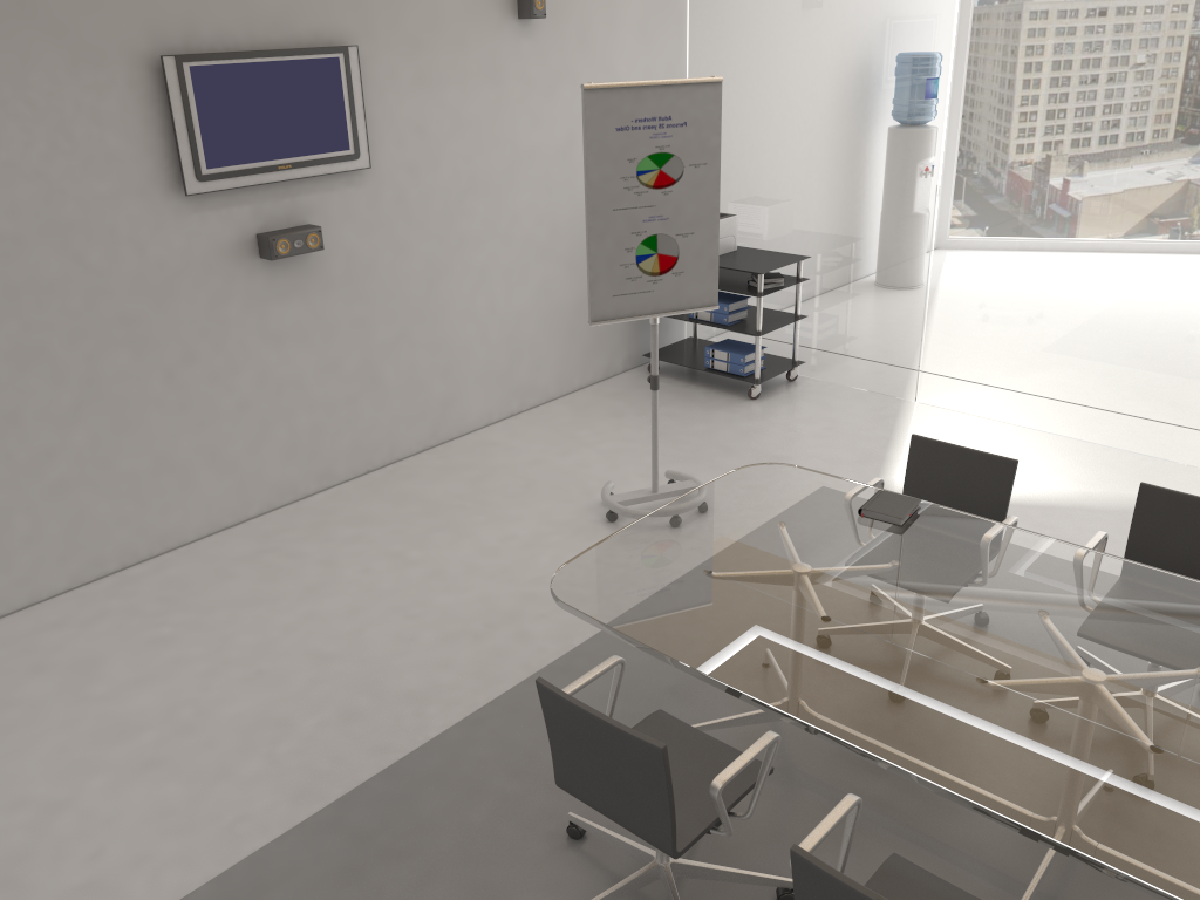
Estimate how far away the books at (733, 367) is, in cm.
697.1
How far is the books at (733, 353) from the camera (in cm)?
694.3
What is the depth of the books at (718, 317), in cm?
694.6
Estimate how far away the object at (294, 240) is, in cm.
509.3
